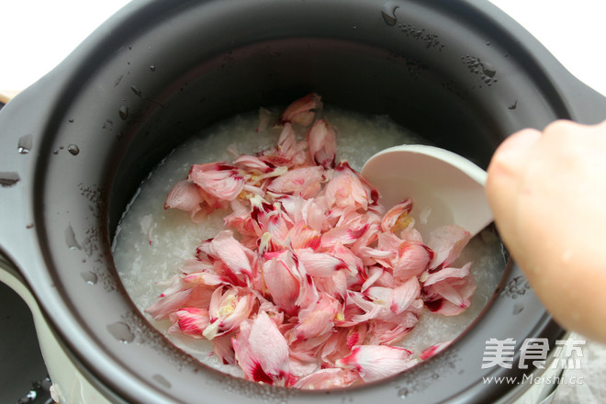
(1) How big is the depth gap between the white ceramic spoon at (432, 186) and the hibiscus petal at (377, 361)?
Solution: 5.8 cm.
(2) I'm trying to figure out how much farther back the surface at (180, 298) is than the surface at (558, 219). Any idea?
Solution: 12.0 cm.
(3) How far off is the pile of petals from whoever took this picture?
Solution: 36.9 cm.
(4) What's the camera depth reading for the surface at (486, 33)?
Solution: 37.3 cm.
